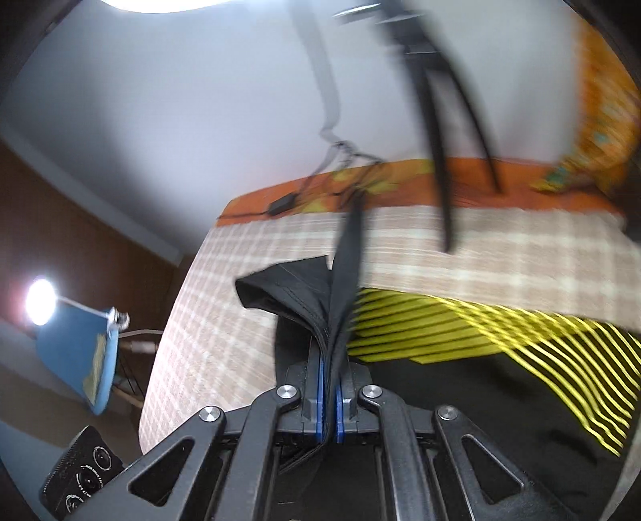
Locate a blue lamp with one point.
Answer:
(80, 349)

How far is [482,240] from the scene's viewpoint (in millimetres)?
178

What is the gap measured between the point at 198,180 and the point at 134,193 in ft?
1.74

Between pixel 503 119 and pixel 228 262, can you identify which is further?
pixel 228 262

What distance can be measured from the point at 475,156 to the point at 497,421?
26.2 centimetres

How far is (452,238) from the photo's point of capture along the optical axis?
187 mm

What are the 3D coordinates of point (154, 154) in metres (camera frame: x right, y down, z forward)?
(-0.377, -0.270, 0.404)

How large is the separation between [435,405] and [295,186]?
0.35m

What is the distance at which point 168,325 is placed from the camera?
0.45 m

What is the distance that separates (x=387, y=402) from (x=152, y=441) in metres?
0.51

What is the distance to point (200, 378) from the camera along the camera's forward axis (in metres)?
0.30

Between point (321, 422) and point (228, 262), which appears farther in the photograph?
point (228, 262)

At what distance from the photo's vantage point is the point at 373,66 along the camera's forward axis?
16.6cm

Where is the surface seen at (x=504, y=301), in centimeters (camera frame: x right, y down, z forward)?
(13.7, 2.1, 14.8)

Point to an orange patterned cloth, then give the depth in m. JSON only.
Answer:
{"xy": [400, 176], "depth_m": 0.264}

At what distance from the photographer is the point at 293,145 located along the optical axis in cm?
31.1

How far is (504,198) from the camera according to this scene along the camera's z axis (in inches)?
7.06

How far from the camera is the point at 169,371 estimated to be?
357 mm
